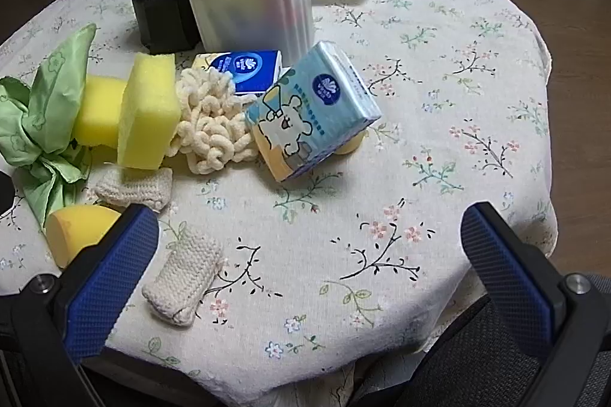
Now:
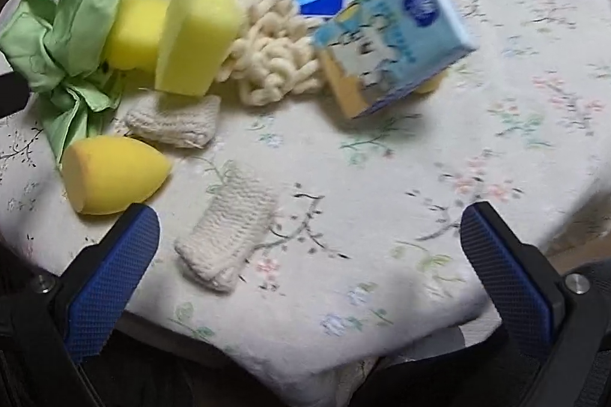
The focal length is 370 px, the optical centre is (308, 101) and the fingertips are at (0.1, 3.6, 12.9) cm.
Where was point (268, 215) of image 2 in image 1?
[215, 265]
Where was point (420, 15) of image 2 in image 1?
[327, 95]
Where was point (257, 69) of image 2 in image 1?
[200, 145]
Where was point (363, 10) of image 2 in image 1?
[282, 91]
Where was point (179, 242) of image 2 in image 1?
[145, 289]
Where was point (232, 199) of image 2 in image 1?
[185, 254]
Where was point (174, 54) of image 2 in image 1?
[130, 139]
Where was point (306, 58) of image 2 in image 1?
[240, 132]
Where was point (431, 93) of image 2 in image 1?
[352, 153]
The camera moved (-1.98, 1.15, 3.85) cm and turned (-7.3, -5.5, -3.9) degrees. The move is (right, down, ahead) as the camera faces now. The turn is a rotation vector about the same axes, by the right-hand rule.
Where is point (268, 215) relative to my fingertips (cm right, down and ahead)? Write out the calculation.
Match in image 1: (215, 265)
Lens distortion: too large to triangulate
Depth by eye ≈ 15.5 cm
Right of the camera ≈ -1.7 cm
Down from the camera ≈ 5.0 cm
From the fingertips = (right, down, depth) - fingertips = (-1.7, 5.0, 15.5) - (0.1, 3.6, 12.9) = (-1.8, 1.4, 2.6) cm
Is that point where the fingertips would close? no
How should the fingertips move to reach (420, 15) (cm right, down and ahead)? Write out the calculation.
Match in image 1: (327, 95)
Lens distortion: too large to triangulate
Depth by eye ≈ 15.7 cm
Right of the camera ≈ 5.0 cm
Down from the camera ≈ -3.8 cm
From the fingertips = (right, down, depth) - fingertips = (5.0, -3.8, 15.7) - (0.1, 3.6, 12.9) = (4.9, -7.4, 2.8) cm
Is that point where the fingertips would close? no
